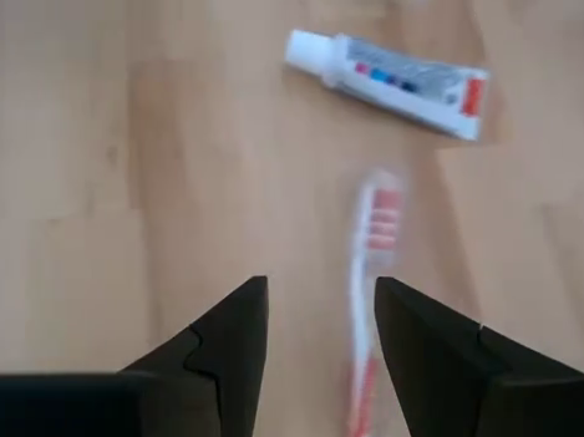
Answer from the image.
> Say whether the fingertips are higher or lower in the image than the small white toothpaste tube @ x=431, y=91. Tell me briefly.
In the image, the fingertips appear lower than the small white toothpaste tube @ x=431, y=91.
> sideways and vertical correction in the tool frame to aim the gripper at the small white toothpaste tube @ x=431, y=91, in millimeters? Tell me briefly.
Shift 58 mm right and 51 mm up.
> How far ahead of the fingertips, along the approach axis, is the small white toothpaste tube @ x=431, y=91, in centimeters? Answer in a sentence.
The along-axis distance from the fingertips to the small white toothpaste tube @ x=431, y=91 works out to 10 cm.
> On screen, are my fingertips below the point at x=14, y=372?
No.
